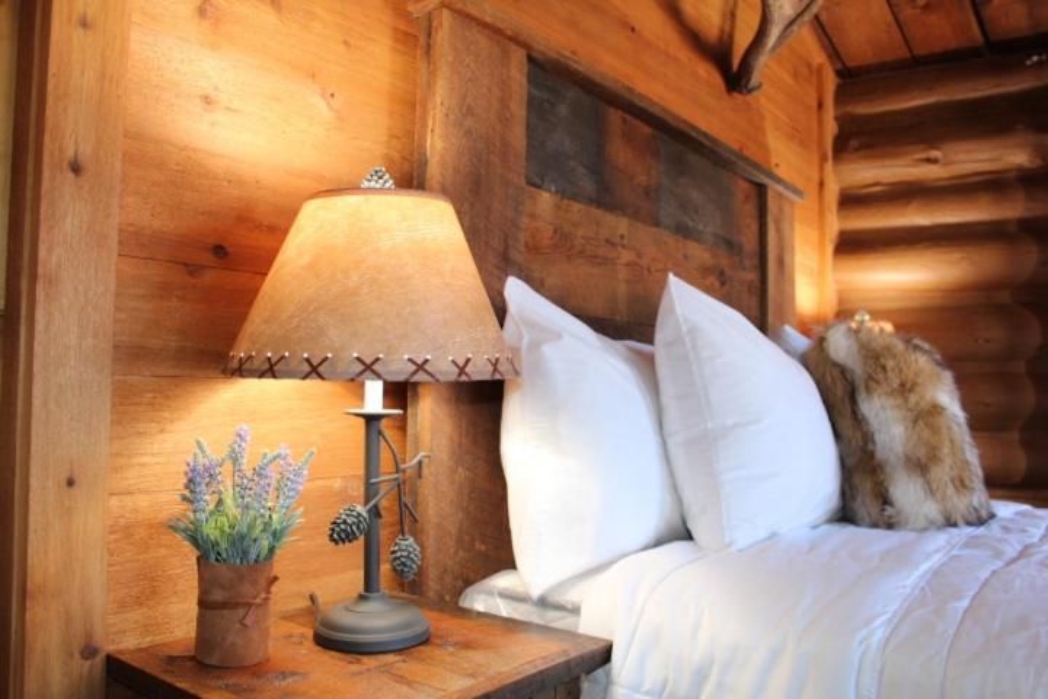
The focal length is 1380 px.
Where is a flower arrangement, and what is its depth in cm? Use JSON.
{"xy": [240, 503], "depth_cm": 182.6}
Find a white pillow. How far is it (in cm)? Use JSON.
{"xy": [581, 446], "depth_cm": 217.9}
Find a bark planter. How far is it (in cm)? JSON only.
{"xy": [233, 613], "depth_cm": 179.6}
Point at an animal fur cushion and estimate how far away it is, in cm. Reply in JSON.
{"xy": [897, 431], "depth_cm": 244.5}
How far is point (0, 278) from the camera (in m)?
1.819
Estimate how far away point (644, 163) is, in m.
3.062
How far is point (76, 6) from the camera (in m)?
1.836
